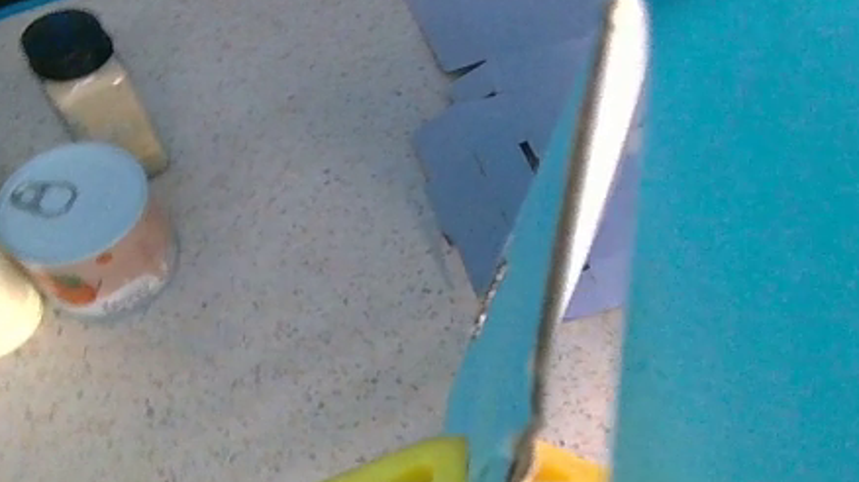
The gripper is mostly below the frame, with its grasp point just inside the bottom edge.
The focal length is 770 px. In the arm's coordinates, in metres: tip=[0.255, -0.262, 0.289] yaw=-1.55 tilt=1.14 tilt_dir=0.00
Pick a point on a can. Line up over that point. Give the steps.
Can: pixel (79, 218)
Where the gripper would land: (475, 477)
Gap right in the picture ≈ -0.190 m
Gap up in the picture ≈ 0.190 m
Picture right, in the arm's axes = (cos(yaw), sin(yaw)) = (cos(-1.55), sin(-1.55)) = (0.021, -1.000)
Picture up, in the arm's axes = (-sin(yaw), cos(yaw)) = (1.000, 0.021)
Move = gap right * picture right + gap up * picture up = -0.190 * (0.021, -1.000) + 0.190 * (1.000, 0.021) = (0.186, 0.194) m
Target = tip + move = (0.255, -0.262) + (0.186, 0.194) = (0.441, -0.068) m
Distance to move = sqrt(0.186^2 + 0.194^2) = 0.269 m
Lined up to begin with (within 0.02 m)? 0.269 >= 0.02, so no
